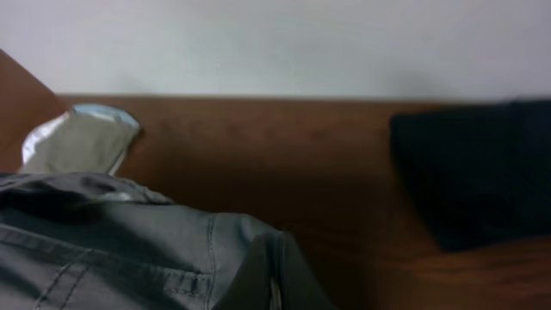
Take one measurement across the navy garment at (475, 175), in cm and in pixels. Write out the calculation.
Actual span ≈ 22.7 cm
Endpoints: (469, 107), (483, 245)
Span in pixels = √((483 - 469)² + (245 - 107)²) = 139 px
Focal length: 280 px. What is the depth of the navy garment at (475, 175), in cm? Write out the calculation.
Depth = focal length · actual span / span in pixels = 280 · 22.7 / 139 = 45.7 cm
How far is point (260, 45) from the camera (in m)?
0.56
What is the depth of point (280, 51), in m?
0.56
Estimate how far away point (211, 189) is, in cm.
58.3
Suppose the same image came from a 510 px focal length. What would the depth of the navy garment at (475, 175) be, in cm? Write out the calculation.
Depth = focal length · actual span / span in pixels = 510 · 22.7 / 139 = 83.3 cm
